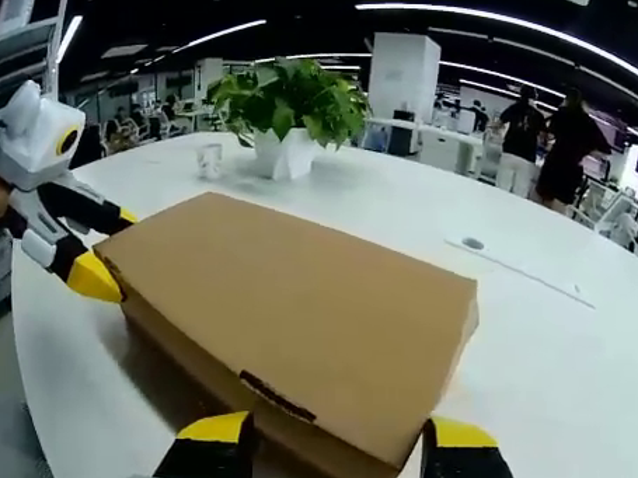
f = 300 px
Give me the depth of the spot at pixel (171, 213).
A. 108 mm B. 169 mm C. 416 mm D. 265 mm
D
closer one? the spot at pixel (504, 281) / the spot at pixel (337, 212)
A. the spot at pixel (504, 281) B. the spot at pixel (337, 212)
A
Taking the spot at pixel (234, 80) as the closer one, how much farther is the spot at pixel (199, 124)?
A. 4609 mm B. 2189 mm
A
How far back from the lens is the spot at pixel (457, 66)?
A. 2604 mm B. 5096 mm
B
Where along the depth axis is the spot at pixel (257, 417), counting from the camera?
A. 219 mm B. 405 mm C. 751 mm D. 118 mm
D
I need the actual distance from the spot at pixel (457, 66) to the spot at pixel (234, 80), not the on-screen one.
A. 10317 mm B. 6469 mm C. 4056 mm
B
